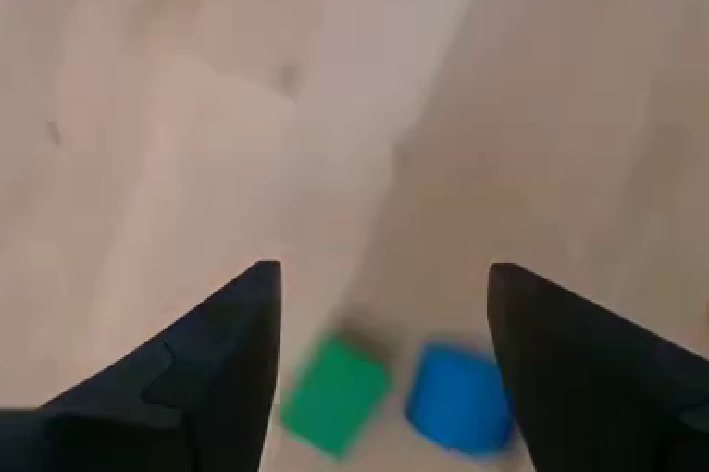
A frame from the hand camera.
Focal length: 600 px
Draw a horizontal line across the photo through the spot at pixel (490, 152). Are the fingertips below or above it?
In the photo, the fingertips are below the spot at pixel (490, 152).
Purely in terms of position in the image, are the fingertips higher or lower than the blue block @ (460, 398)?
The fingertips are higher in the image.
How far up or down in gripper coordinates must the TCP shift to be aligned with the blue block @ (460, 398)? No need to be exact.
The gripper should go 8 cm down.
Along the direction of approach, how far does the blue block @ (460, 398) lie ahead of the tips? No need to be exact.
Close to 7 cm.
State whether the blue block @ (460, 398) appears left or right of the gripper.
right
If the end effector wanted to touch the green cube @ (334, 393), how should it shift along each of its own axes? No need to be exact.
Move 1 cm left, 8 cm down and 8 cm forward.
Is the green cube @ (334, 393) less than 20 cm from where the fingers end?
yes
